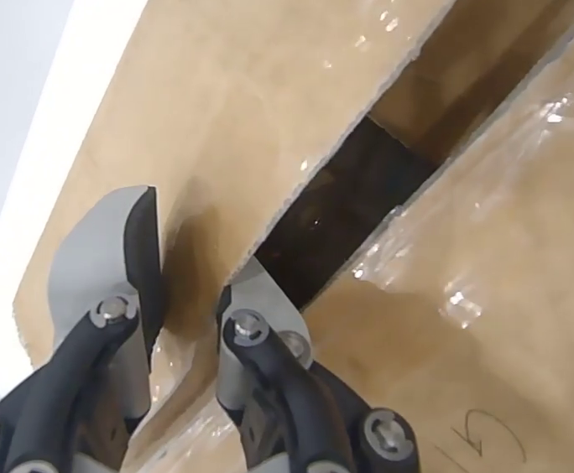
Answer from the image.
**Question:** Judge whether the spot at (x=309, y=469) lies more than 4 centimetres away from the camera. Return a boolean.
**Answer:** True

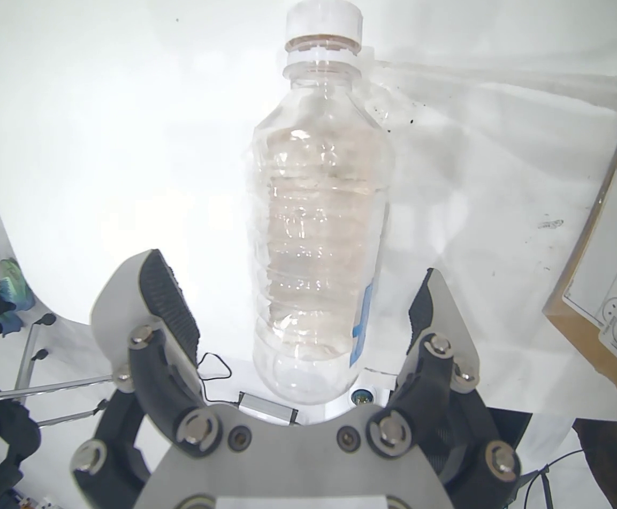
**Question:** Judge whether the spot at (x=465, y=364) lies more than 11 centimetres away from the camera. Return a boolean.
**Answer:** False

